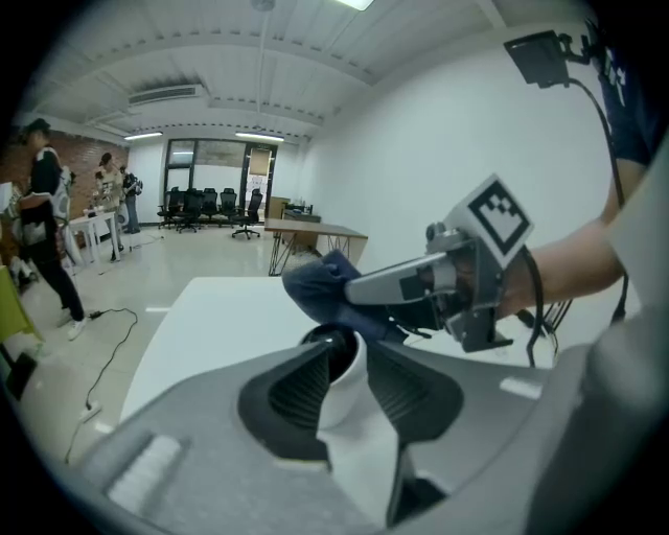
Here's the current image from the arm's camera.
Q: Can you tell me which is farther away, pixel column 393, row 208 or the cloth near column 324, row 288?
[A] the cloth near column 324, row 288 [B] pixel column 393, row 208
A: B
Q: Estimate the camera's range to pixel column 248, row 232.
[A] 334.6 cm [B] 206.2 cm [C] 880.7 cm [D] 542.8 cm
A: A
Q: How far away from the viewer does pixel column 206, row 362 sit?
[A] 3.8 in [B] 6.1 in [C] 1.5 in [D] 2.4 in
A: B
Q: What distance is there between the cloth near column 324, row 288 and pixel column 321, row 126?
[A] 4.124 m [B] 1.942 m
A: A
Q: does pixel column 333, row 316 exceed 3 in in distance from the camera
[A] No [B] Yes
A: B
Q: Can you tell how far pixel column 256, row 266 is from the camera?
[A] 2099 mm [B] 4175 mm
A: A
